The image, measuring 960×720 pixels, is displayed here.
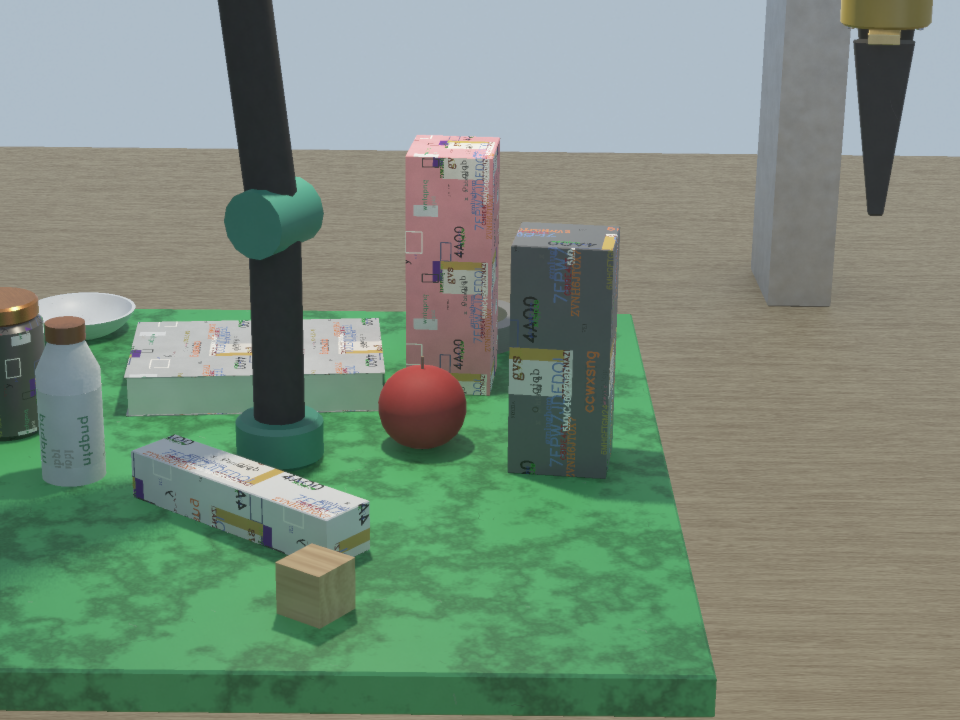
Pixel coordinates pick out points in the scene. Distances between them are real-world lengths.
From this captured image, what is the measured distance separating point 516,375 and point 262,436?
20.1 cm

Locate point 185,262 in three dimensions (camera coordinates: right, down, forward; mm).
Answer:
(-738, -244, 4867)

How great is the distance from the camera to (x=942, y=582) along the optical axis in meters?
3.182

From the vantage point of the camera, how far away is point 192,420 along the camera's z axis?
161.0 centimetres

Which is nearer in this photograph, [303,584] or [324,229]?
[303,584]

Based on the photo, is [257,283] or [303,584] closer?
[303,584]

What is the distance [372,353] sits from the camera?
5.473 ft

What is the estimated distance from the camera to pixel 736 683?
2.854 metres

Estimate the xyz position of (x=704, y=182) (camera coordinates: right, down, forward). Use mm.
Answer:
(658, -520, 5698)

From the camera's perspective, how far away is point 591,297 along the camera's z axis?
1454 millimetres

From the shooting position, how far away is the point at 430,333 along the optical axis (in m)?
1.657

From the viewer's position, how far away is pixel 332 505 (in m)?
1.353

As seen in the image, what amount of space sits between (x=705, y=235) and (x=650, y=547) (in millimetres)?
3829

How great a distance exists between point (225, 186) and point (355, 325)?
393.2 centimetres

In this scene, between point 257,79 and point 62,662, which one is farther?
point 257,79

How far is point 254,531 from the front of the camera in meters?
1.380

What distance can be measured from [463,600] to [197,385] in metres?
0.409
